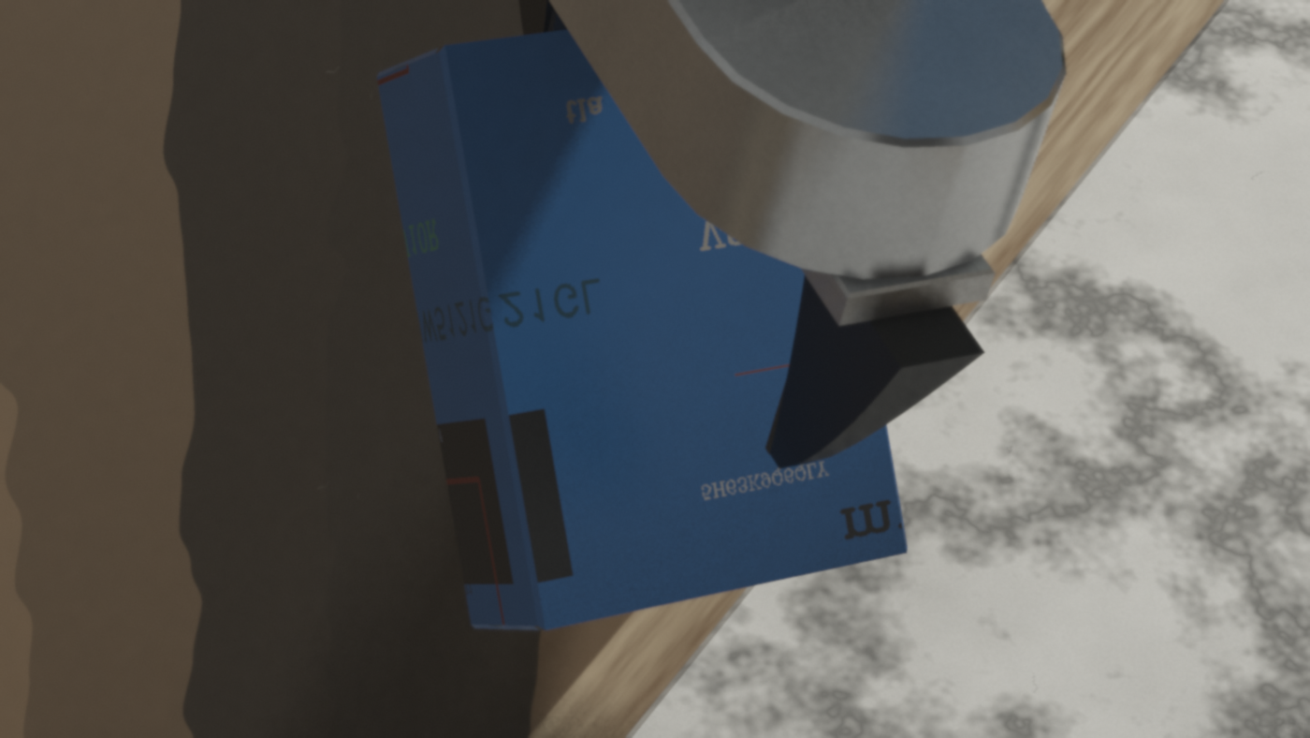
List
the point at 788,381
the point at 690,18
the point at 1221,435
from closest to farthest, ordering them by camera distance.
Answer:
the point at 690,18 → the point at 788,381 → the point at 1221,435

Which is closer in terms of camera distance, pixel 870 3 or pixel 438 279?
pixel 870 3

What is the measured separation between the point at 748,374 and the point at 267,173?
0.796m

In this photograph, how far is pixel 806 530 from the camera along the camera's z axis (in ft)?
1.705

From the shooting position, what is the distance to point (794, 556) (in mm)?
518

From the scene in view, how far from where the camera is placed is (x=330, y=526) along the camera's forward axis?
151.1cm

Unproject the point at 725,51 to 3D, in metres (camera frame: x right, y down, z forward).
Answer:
(0.009, -0.042, 0.432)

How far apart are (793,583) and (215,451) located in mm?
603

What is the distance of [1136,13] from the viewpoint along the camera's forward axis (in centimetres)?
243.4

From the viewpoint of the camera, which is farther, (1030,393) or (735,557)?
(1030,393)

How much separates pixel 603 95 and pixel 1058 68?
91mm

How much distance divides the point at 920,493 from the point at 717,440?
31.9 centimetres

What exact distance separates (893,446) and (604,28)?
391 millimetres

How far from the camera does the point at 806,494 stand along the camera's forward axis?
1.706 feet

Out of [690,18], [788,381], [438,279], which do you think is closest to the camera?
[690,18]

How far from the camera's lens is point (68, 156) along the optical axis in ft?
3.768

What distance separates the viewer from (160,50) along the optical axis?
1171mm

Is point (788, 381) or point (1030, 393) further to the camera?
point (1030, 393)

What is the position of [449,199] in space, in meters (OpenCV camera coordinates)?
(-0.032, -0.026, 0.504)

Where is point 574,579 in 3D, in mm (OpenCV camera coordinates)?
(-13, 32, 502)

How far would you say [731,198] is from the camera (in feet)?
1.441

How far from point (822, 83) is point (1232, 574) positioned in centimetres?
41.5

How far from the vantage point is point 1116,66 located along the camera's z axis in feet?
7.841
